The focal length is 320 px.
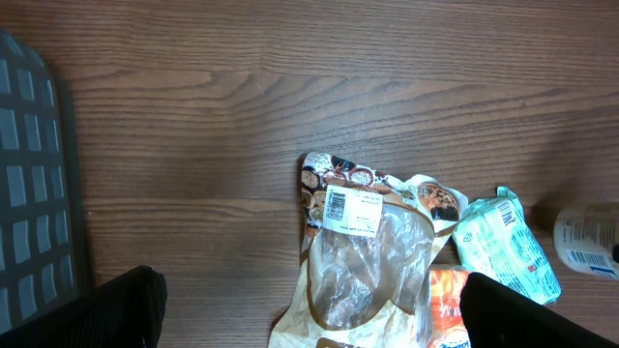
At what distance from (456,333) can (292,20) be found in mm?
324

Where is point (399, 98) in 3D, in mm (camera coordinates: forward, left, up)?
(318, -90, 78)

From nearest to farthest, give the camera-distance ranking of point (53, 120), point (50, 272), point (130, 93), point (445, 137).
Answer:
point (50, 272) → point (53, 120) → point (130, 93) → point (445, 137)

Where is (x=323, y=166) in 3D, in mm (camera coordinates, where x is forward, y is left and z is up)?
(274, -11, 7)

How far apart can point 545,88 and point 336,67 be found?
0.23m

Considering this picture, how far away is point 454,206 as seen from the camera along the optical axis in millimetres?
272

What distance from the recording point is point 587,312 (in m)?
0.35

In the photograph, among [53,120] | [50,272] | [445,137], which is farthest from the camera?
[445,137]

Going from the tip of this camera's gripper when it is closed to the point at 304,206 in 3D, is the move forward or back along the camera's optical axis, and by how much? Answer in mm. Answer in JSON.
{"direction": "forward", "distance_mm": 194}

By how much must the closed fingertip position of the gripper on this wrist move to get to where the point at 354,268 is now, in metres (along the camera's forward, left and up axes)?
(0.187, -0.040, -0.050)

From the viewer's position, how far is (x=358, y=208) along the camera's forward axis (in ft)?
0.89

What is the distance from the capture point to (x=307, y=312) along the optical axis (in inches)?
11.62

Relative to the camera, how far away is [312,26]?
307 millimetres

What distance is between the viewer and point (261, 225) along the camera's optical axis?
31.0 cm

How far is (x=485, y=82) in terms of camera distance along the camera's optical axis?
12.81 inches

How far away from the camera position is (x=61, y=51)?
0.29 meters

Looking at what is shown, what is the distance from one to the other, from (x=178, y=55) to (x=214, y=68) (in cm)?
3.5

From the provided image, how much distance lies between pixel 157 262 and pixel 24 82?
179 millimetres

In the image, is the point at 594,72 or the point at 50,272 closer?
the point at 50,272

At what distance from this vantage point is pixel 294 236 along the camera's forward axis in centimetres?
31.4

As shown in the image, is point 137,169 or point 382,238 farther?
point 137,169

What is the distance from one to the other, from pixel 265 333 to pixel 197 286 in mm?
83

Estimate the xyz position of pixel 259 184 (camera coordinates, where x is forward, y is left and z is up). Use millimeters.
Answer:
(308, 50, -9)

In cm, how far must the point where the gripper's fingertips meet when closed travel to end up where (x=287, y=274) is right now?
23.0

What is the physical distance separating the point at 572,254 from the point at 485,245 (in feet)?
0.27

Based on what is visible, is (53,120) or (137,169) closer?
(53,120)

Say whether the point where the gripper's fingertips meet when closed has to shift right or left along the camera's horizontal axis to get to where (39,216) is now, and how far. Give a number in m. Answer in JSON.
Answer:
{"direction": "left", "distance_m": 0.190}
